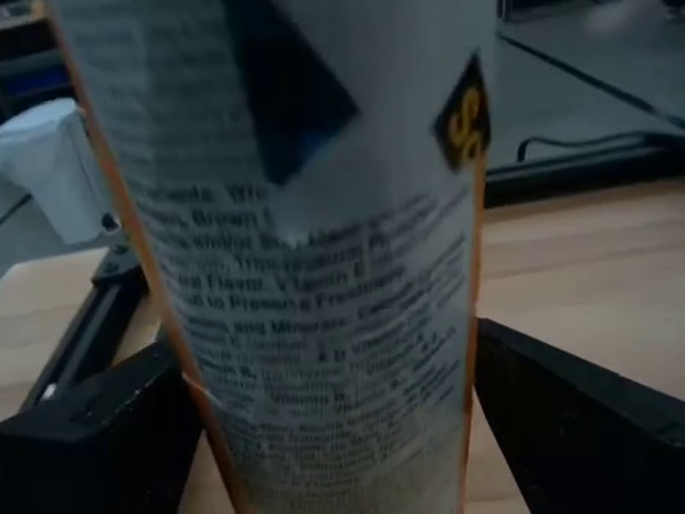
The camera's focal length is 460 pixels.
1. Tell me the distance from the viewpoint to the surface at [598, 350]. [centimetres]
19.7 cm.
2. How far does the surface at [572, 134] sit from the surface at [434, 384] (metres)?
2.645 m.
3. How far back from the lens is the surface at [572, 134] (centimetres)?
238.4 cm.
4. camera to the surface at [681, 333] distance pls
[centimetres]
19.8 cm.
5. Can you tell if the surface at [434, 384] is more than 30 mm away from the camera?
Yes.
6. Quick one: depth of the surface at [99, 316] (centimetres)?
24.2 cm.
